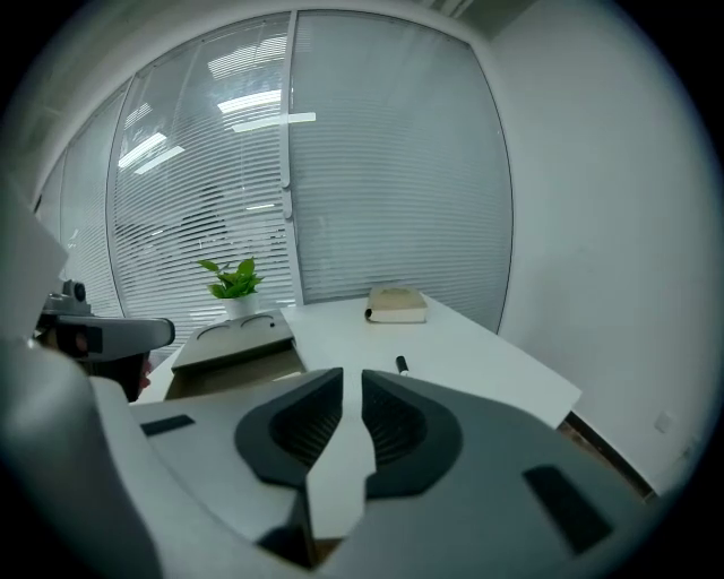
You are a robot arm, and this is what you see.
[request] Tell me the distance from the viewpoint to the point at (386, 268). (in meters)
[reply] 0.658 m
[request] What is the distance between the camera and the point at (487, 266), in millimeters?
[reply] 739 mm
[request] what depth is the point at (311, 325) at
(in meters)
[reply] 0.463 m
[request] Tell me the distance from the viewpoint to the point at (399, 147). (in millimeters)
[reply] 542 mm
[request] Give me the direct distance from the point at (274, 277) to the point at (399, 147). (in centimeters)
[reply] 69.5 cm
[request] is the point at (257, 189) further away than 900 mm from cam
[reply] no
